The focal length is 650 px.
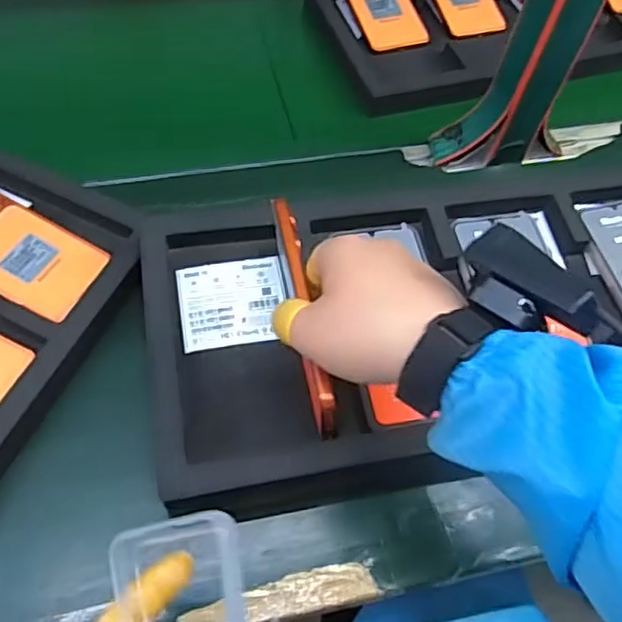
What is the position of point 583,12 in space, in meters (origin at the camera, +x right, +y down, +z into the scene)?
(0.218, -0.239, 0.502)

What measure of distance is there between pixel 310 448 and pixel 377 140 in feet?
1.178

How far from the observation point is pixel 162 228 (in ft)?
1.705

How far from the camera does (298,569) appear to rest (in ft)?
1.553

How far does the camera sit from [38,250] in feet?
1.769

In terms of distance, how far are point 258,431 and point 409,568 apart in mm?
145

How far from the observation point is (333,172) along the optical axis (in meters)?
0.676

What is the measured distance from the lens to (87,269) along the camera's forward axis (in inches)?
20.92

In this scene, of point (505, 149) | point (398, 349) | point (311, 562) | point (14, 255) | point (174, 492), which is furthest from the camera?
point (505, 149)

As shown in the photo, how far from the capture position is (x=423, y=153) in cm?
66.8

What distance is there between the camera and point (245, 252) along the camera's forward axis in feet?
1.784

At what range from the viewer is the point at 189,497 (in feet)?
1.379

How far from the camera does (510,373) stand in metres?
0.303

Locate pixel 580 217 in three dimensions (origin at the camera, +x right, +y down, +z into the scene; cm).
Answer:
(23.4, -8.2, 56.3)

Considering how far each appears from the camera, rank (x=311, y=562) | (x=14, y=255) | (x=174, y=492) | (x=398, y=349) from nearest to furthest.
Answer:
(x=398, y=349) < (x=174, y=492) < (x=311, y=562) < (x=14, y=255)

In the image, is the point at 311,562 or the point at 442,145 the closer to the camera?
the point at 311,562

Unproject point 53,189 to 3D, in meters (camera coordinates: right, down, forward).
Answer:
(-0.233, -0.110, 0.571)

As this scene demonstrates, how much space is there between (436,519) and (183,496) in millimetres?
188

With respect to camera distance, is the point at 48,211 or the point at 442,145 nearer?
the point at 48,211

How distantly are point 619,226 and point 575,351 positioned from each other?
1.016 feet

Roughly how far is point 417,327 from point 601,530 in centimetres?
11.8

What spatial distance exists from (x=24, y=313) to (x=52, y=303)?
2.1 cm

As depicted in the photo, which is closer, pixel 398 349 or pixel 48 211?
pixel 398 349
